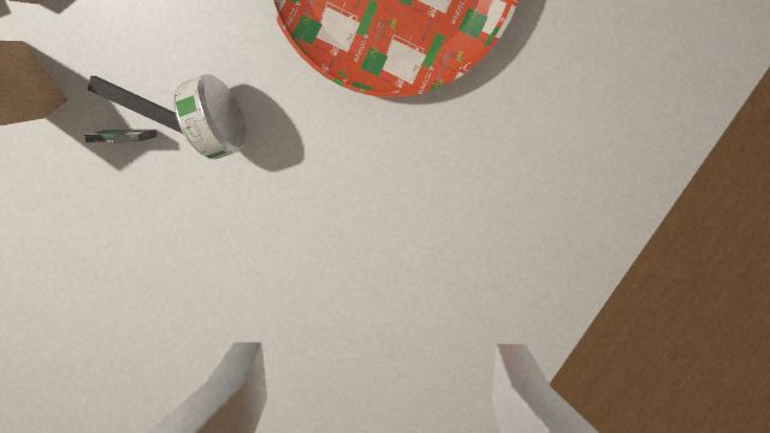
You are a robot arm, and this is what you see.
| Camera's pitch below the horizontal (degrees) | 71 deg |
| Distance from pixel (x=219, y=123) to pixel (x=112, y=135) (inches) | 5.6 inches |
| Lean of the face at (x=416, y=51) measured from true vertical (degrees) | 89 deg |
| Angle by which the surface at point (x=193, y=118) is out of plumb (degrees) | 85 deg |
